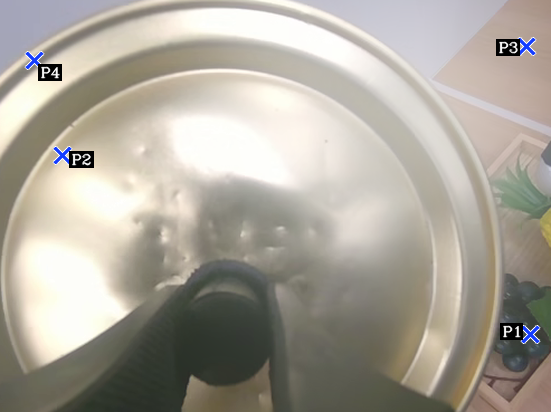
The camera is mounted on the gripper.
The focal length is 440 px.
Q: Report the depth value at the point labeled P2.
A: 167mm.
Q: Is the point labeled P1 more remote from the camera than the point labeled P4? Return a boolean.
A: True
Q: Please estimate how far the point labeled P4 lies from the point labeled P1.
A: 412mm.
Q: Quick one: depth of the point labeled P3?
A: 584mm.
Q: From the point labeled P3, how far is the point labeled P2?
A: 629mm.
